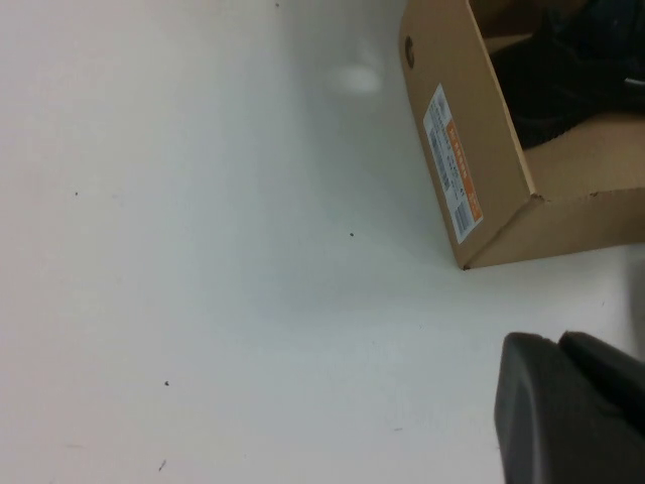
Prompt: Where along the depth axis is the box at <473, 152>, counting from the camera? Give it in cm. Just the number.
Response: 40.4

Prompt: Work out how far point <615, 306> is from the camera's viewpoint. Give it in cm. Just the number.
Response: 46.6

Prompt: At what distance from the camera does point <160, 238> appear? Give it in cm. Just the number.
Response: 45.1

